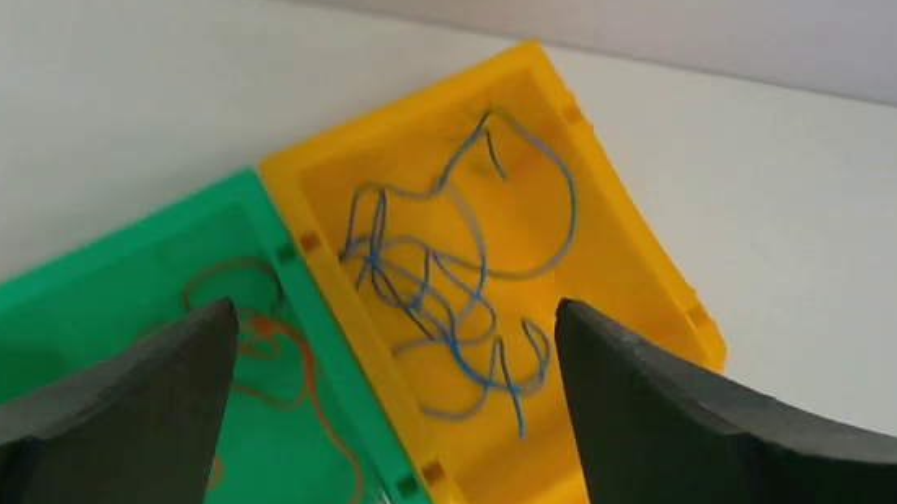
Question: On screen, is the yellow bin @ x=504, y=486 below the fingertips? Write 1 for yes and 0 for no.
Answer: 1.

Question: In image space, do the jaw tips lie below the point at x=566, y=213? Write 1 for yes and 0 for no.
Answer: 1.

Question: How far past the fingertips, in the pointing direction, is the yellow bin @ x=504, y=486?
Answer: 0.6 cm ahead.

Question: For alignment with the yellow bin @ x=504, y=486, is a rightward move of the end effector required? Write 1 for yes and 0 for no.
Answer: 1

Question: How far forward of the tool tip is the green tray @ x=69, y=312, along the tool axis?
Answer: Roughly 4.6 cm.

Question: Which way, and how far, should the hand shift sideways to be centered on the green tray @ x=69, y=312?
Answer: About 12.1 cm to the left, I think.

